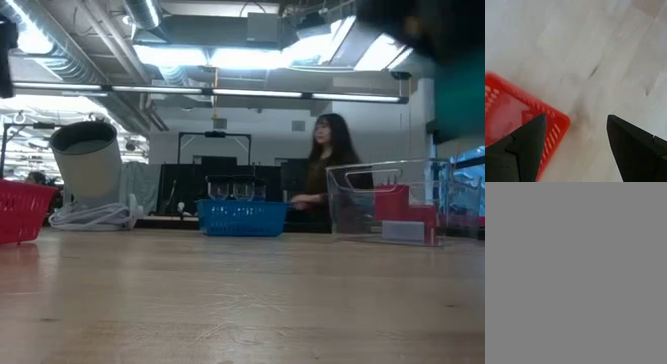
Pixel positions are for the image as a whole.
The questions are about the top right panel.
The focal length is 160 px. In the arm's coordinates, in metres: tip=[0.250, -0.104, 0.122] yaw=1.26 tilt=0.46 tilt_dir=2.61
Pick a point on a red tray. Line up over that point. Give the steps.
Red tray: at (499, 124)
Spot straight below the gripper: (562, 116)
Error right in the image ≈ -0.084 m
Error up in the image ≈ -0.013 m
Image right, in the arm's axes = (cos(yaw), sin(yaw)) = (cos(1.26), sin(1.26)) = (0.306, 0.952)
Image up, in the arm's axes = (-sin(yaw), cos(yaw)) = (-0.952, 0.306)
Move = error right × image right + error up × image up = -0.084 × (0.306, 0.952) + (-0.013) × (-0.952, 0.306) = (-0.013, -0.084) m
Target = tip + move = (0.250, -0.104) + (-0.013, -0.084) = (0.237, -0.188) m
Length of the move = √((-0.013)² + (-0.084)²) = 0.085 m
Lined up before moving (within 0.02 m)? 0.085 ≥ 0.02, so no
